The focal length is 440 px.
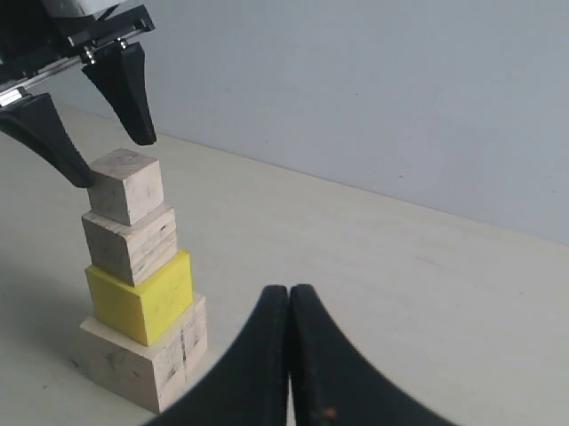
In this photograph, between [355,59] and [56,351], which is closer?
[56,351]

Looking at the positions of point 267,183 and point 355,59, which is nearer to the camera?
point 355,59

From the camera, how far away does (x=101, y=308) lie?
0.370m

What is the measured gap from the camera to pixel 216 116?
2.665 feet

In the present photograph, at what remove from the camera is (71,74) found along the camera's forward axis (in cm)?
91.3

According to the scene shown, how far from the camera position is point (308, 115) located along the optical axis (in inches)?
28.77

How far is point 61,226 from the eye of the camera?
61.5cm

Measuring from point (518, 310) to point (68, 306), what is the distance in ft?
1.743

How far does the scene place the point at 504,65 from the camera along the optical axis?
1.890 ft

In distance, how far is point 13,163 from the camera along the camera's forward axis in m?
0.749

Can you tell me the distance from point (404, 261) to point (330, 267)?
107 millimetres

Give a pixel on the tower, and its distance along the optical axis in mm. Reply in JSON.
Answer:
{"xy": [143, 294], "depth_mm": 340}

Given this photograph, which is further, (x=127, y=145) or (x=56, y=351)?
(x=127, y=145)

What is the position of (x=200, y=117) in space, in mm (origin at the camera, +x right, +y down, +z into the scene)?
(-156, -146, 828)

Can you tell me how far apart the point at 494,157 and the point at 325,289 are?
32.0 centimetres

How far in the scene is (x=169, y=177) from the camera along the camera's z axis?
74.9cm

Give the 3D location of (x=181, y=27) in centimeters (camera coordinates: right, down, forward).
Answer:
(-17.2, -28.5, 75.0)

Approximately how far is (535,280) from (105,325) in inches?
21.02
